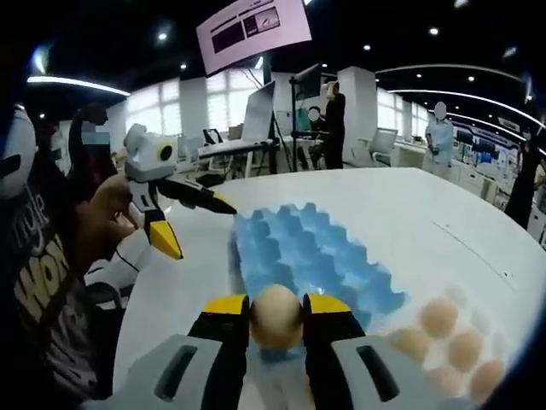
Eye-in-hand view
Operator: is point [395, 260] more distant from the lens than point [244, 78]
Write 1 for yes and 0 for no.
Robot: 0
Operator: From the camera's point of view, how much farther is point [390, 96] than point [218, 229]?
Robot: 353.4 cm
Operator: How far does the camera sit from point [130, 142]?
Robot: 16.8 cm
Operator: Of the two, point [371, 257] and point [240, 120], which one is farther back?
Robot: point [240, 120]
